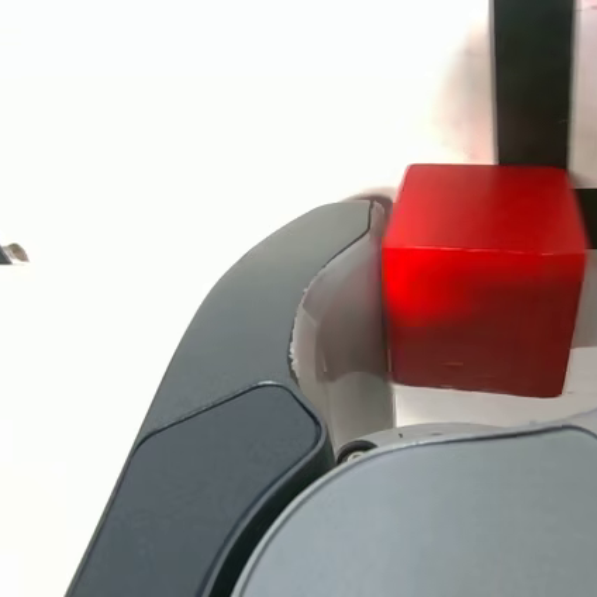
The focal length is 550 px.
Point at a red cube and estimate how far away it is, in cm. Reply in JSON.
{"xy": [483, 251], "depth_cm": 10.5}
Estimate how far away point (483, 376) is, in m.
0.120
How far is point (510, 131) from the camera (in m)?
0.134
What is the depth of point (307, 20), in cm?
12.8
